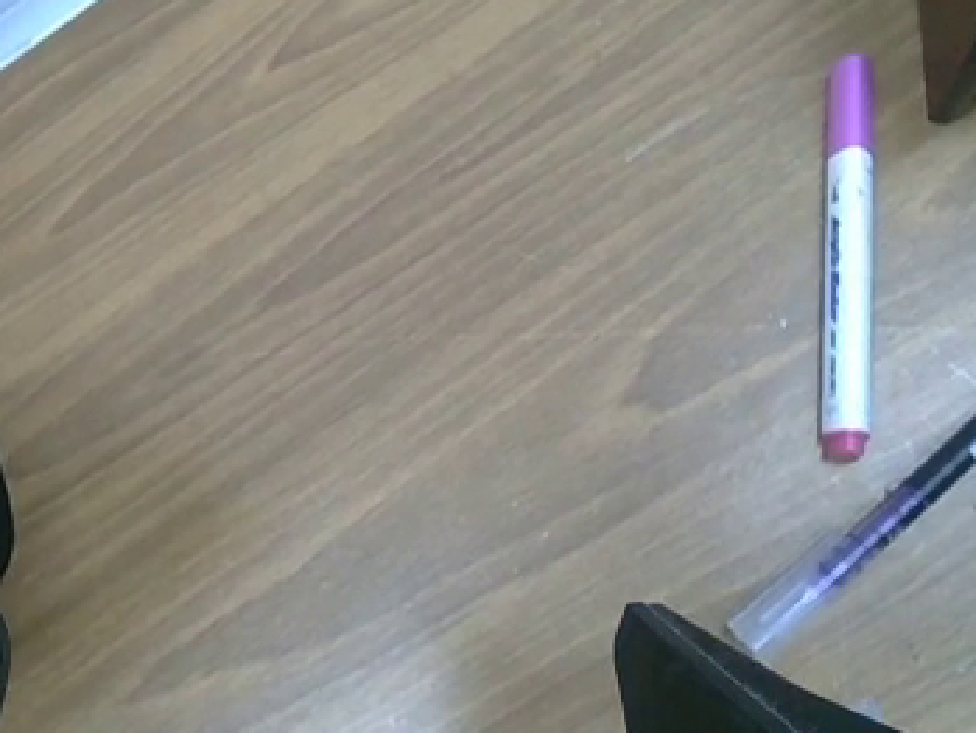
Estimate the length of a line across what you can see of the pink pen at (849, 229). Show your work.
Physical size: about 12.6 cm
Edge pixels: (843, 463), (854, 54)
Size in the image = sqrt((854 - 843)^2 + (463 - 54)^2) = 409 px
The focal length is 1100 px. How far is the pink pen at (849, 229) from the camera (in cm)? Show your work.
Distance from the camera = focal length * physical size / size in the image = 1100 * 12.6 / 409 = 33.9 cm
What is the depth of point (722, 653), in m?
0.124
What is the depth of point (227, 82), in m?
0.391
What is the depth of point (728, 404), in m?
0.335
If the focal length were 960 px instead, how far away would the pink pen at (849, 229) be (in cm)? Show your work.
Distance from the camera = focal length * physical size / size in the image = 960 * 12.6 / 409 = 29.6 cm
